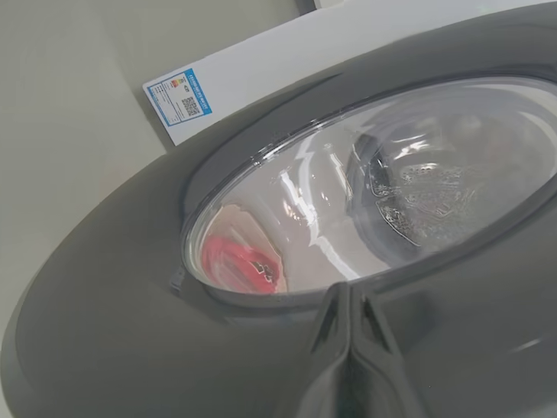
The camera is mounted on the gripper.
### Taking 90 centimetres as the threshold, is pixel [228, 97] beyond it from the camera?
No

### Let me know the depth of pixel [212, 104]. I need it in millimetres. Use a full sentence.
Along the camera's viewing axis, pixel [212, 104] is 566 millimetres out.

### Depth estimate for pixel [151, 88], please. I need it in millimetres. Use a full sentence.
Pixel [151, 88] sits 598 millimetres from the camera.

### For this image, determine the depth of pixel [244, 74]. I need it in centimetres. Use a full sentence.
Pixel [244, 74] appears at a camera distance of 51 centimetres.

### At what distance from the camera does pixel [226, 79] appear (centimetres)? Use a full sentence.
The range from the camera to pixel [226, 79] is 53 centimetres.

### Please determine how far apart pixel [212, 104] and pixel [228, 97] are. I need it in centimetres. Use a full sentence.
Measured in 3D, the distance from pixel [212, 104] to pixel [228, 97] is 3 centimetres.

